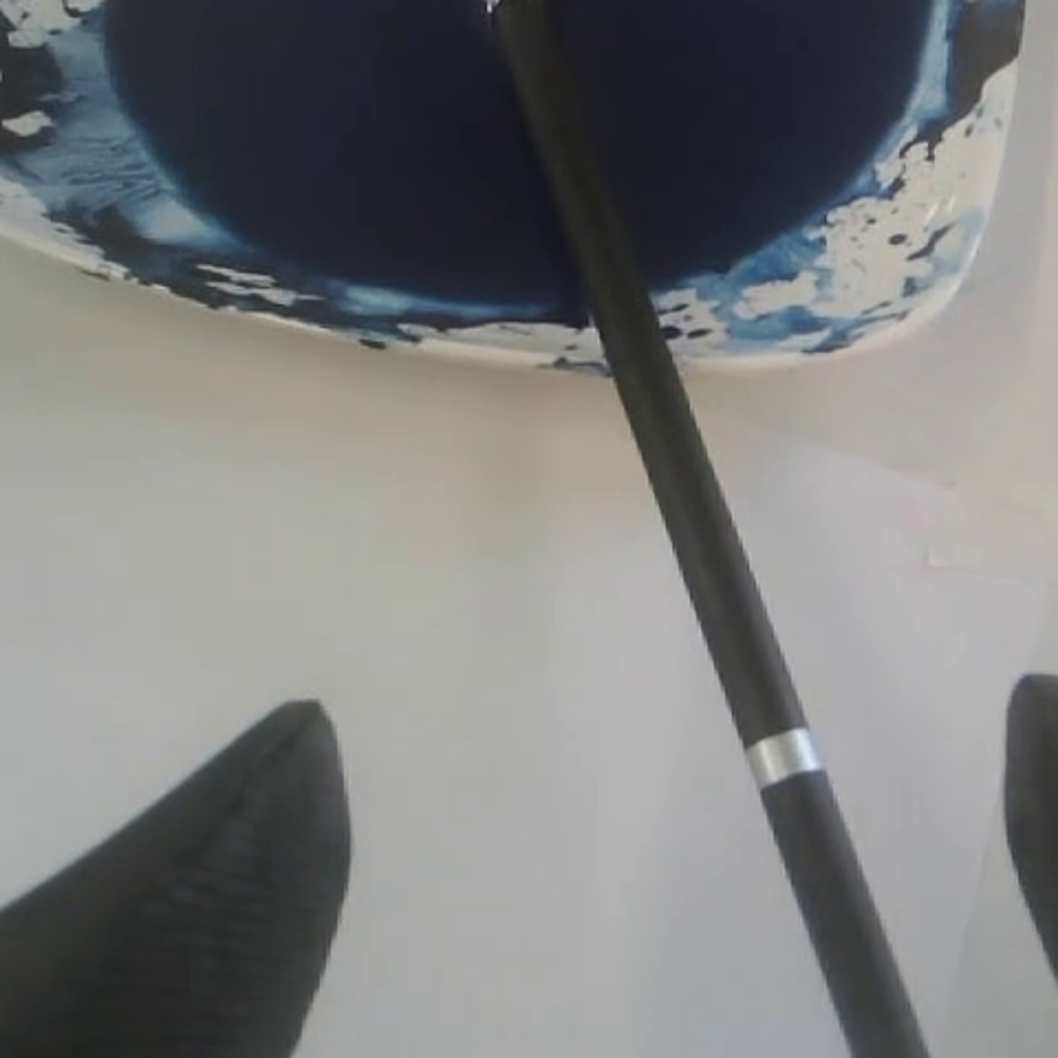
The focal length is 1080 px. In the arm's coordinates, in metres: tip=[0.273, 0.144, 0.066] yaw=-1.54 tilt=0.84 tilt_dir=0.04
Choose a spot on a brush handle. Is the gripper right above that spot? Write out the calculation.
Brush handle: at (810, 827)
Going straight down, the gripper lands at: (653, 873)
Error right in the picture ≈ 0.020 m
Error up in the picture ≈ 0.000 m
Picture right, in the arm's axes = (cos(yaw), sin(yaw)) = (cos(-1.54), sin(-1.54)) = (0.031, -1.000)
Picture up, in the arm's axes = (-sin(yaw), cos(yaw)) = (1.000, 0.031)
Move = error right × picture right + error up × picture up = 0.020 × (0.031, -1.000) + 0.000 × (1.000, 0.031) = (0.001, -0.020) m
New position = tip + move = (0.273, 0.144) + (0.001, -0.020) = (0.274, 0.124) m
Distance to move = √(0.001² + (-0.020)²) = 0.02002 m
Lined up (within 0.02 m)? 0.02002 ≥ 0.02, so no
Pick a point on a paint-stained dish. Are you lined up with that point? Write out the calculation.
Paint-stained dish: at (314, 164)
Going straight down, the gripper lands at: (653, 873)
Error right in the picture ≈ -0.076 m
Error up in the picture ≈ 0.147 m
Picture right, in the arm's axes = (cos(yaw), sin(yaw)) = (cos(-1.54), sin(-1.54)) = (0.031, -1.000)
Picture up, in the arm's axes = (-sin(yaw), cos(yaw)) = (1.000, 0.031)
Move = error right × picture right + error up × picture up = -0.076 × (0.031, -1.000) + 0.147 × (1.000, 0.031) = (0.145, 0.081) m
New position = tip + move = (0.273, 0.144) + (0.145, 0.081) = (0.418, 0.225) m
Distance to move = √(0.145² + 0.081²) = 0.166 m
Lined up (within 0.02 m)? 0.166 ≥ 0.02, so no
